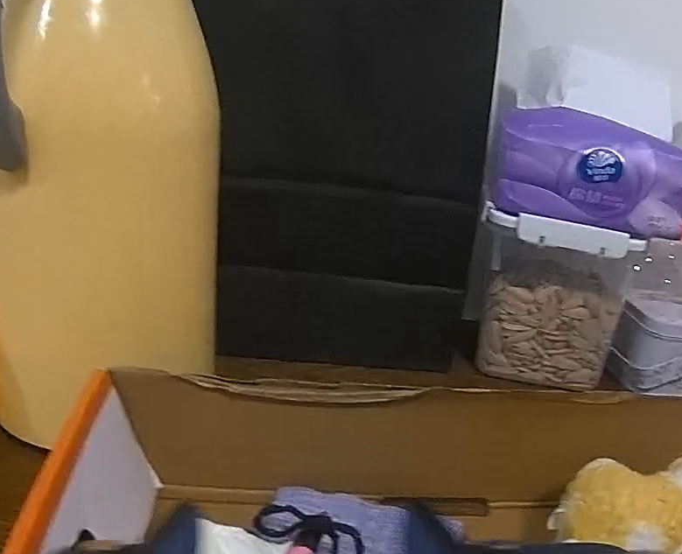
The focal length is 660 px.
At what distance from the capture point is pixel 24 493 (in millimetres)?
289

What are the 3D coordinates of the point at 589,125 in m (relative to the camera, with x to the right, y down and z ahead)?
(0.170, -0.106, 0.417)

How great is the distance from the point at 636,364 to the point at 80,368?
0.395 meters

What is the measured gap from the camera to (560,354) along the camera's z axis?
454 millimetres

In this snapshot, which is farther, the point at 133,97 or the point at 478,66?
the point at 478,66

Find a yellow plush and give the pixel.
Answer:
[657,501]

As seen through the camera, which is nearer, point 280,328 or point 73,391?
point 73,391

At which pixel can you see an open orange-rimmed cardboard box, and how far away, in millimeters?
(63, 462), 209 millimeters

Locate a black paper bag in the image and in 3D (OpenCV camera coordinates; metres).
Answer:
[352,138], at (0.008, -0.092, 0.429)

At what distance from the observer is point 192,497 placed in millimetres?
297

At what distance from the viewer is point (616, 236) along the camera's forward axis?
40.9 centimetres

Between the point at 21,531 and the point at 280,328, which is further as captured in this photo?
the point at 280,328

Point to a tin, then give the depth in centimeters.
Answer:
(679,340), 45.3 centimeters

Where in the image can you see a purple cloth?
(352, 515)

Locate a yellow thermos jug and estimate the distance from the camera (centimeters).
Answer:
[98, 191], 28.9 centimeters

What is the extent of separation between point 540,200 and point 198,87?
23.4 centimetres

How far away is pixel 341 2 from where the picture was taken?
0.402 metres

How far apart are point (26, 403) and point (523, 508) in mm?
271

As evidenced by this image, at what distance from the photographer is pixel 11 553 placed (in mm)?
159

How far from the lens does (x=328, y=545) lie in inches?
9.51

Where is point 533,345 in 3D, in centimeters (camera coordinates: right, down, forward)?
(13.9, 4.7, 45.4)

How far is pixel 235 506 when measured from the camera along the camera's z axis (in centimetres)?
29.7

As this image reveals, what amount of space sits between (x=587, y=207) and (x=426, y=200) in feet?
0.360
